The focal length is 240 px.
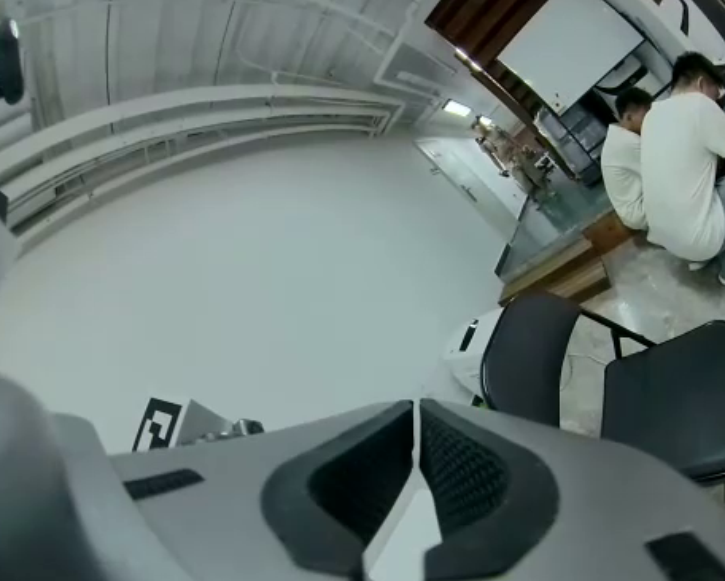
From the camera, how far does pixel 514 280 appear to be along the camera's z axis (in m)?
2.116

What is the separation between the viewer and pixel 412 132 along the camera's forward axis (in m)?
3.283

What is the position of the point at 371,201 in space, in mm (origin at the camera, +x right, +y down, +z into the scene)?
(61, -776, 2022)

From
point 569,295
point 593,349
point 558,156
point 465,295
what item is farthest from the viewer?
point 558,156

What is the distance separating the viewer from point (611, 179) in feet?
2.929

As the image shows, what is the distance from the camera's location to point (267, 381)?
1.092 meters

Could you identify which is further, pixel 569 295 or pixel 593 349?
pixel 569 295

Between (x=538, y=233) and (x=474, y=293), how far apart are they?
4.214ft

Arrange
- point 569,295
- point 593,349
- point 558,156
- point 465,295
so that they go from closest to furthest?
point 593,349 < point 569,295 < point 465,295 < point 558,156

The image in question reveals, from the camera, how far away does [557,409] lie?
0.345 meters

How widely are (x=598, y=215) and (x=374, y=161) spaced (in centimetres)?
220.2

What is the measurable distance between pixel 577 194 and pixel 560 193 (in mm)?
842

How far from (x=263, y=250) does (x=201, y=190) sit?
634 millimetres

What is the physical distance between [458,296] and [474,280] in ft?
1.155

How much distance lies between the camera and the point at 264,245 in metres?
1.423

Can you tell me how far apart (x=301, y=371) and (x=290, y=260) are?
2.145 feet

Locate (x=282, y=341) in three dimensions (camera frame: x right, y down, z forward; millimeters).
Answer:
(-410, 256, 1210)

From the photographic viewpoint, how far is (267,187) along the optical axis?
1640 mm

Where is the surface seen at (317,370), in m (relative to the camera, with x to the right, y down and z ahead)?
(-0.236, 0.402, 1.205)

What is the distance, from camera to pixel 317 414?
109.4cm

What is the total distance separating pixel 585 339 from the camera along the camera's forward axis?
40.14 inches

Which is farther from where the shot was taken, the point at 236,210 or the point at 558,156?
the point at 558,156

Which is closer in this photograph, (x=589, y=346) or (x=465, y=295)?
(x=589, y=346)
